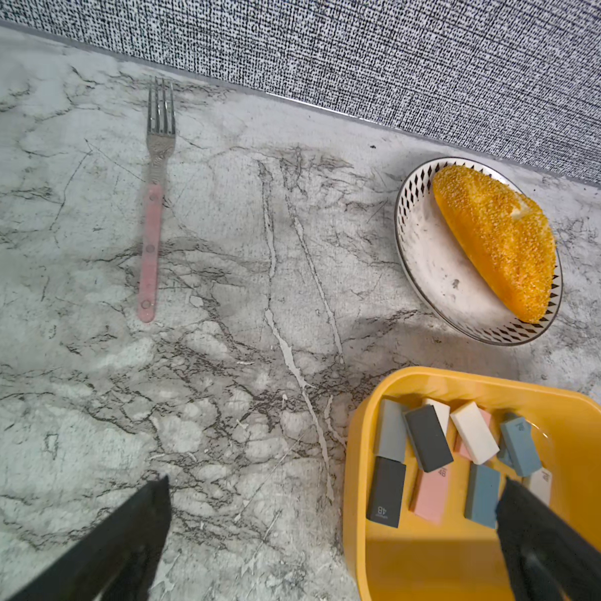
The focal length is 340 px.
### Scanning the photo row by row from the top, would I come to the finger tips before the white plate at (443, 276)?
no

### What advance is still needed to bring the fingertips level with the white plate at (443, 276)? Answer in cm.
about 26.2 cm

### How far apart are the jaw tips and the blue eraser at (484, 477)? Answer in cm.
about 25.5 cm

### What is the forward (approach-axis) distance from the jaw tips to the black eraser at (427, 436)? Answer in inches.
about 5.1 in

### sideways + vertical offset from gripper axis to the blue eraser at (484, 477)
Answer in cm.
13.7 cm right, 16.7 cm down

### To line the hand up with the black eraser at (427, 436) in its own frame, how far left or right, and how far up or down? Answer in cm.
7.9 cm right, 11.6 cm down

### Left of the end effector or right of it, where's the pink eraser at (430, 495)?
right

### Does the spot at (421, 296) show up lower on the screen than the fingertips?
no

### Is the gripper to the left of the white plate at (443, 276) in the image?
yes

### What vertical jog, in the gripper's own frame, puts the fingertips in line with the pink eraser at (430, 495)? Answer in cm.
16.2 cm down

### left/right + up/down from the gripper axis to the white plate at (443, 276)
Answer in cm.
12.2 cm right, 4.4 cm down

